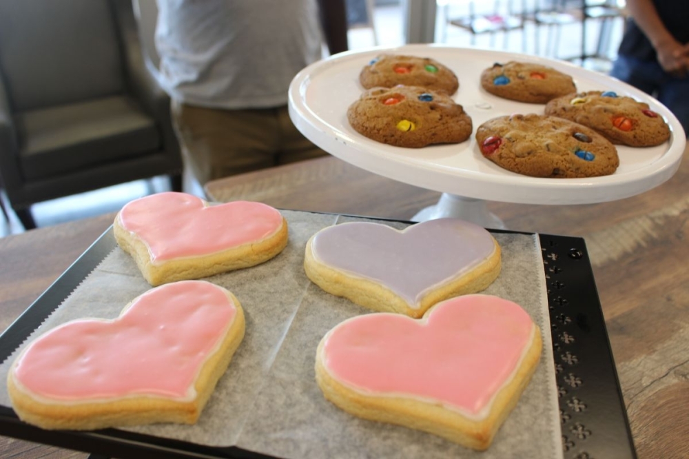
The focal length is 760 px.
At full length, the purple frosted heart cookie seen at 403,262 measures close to 0.11m.
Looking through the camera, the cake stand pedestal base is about 0.55m away.
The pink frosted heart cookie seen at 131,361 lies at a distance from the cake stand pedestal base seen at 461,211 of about 0.27m.
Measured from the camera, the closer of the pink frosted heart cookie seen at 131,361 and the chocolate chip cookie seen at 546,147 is the pink frosted heart cookie.
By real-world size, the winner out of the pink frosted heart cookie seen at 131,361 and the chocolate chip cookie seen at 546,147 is the pink frosted heart cookie.
